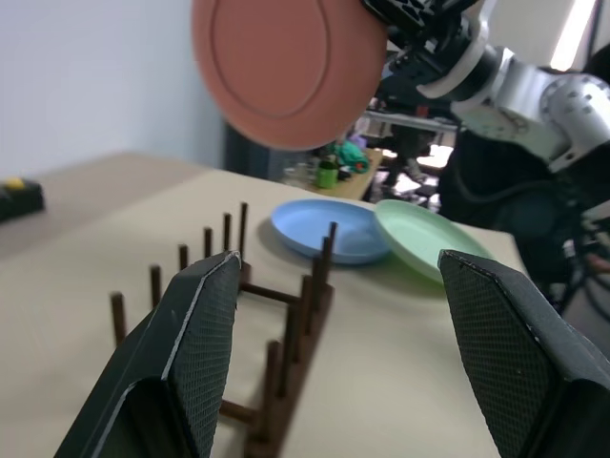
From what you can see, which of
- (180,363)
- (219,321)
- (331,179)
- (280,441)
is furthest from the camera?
(331,179)

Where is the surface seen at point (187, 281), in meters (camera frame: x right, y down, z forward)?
(-0.024, 0.011, 0.078)

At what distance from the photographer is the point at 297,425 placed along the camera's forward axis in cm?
26.5

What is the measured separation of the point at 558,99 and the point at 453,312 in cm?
29.4

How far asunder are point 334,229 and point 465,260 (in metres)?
0.275

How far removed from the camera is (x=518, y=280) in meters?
0.076

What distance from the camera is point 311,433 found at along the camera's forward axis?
259 mm

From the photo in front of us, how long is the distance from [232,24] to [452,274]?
285 millimetres

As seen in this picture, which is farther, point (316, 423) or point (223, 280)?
point (316, 423)

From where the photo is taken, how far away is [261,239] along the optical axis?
1.724 feet

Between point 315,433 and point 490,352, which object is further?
point 315,433

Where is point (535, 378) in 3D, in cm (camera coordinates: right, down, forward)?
(3.8, 2.5, 6.2)

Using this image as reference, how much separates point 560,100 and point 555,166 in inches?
2.13

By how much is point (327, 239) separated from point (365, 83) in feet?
0.449

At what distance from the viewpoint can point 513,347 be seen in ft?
0.223

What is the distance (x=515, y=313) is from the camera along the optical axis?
0.068 meters

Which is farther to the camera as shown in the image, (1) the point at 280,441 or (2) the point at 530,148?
(2) the point at 530,148

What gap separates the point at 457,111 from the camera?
32.8 centimetres

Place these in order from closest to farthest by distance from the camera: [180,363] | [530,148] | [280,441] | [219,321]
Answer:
[180,363]
[219,321]
[280,441]
[530,148]

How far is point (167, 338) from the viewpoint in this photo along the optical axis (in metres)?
0.064

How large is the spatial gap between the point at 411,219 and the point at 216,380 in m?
0.579

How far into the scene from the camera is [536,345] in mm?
63

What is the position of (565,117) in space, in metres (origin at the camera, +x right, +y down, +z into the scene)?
(0.208, -0.091, 0.300)
